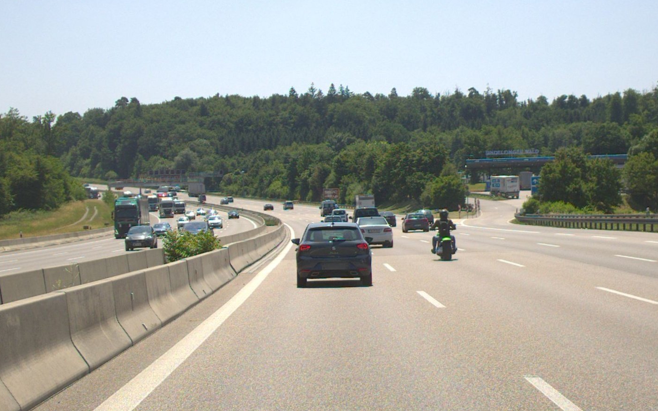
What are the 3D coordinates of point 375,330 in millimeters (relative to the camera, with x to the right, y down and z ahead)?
(681, 1842, 23602)

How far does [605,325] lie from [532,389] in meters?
9.33

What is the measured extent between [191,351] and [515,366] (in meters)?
4.64

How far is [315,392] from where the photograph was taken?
15175 mm

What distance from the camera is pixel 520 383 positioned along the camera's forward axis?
15644 millimetres

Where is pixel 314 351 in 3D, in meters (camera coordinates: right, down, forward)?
(-0.19, 1.84, 20.28)

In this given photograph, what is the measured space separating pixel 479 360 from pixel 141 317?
4.58 metres

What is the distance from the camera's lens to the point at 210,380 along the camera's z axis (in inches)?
642

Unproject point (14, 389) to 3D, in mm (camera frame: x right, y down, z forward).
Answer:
(-2433, 1416, 12408)

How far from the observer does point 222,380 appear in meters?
16.3

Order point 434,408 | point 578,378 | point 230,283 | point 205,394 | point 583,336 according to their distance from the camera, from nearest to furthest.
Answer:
point 434,408
point 205,394
point 578,378
point 583,336
point 230,283

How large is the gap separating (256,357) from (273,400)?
192 inches

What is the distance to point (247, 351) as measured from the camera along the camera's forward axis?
20.3 m

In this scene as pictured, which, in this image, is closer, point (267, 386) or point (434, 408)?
point (434, 408)

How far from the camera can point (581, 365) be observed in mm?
17516

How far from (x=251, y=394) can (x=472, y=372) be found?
116 inches

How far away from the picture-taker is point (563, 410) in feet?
44.3

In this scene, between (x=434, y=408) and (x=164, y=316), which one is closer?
(x=434, y=408)

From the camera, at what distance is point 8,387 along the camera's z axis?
40.0 feet

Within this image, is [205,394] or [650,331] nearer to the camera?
[205,394]

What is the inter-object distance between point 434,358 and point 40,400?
22.2 feet

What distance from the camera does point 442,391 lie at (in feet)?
49.6

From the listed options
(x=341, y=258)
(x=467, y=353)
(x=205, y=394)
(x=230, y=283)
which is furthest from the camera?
(x=230, y=283)
